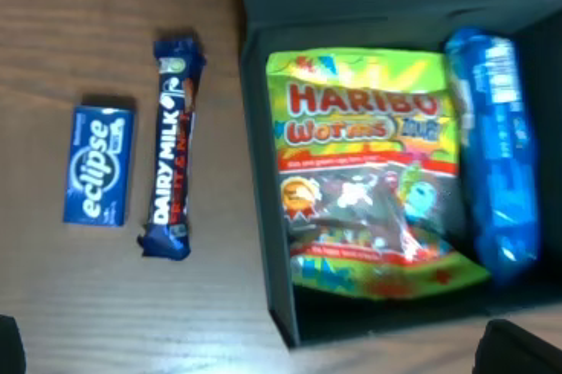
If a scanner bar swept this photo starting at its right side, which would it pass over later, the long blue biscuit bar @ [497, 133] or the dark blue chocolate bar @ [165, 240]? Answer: The dark blue chocolate bar.
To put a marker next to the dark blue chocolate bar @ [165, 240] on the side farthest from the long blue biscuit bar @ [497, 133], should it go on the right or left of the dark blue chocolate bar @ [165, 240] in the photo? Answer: Left.
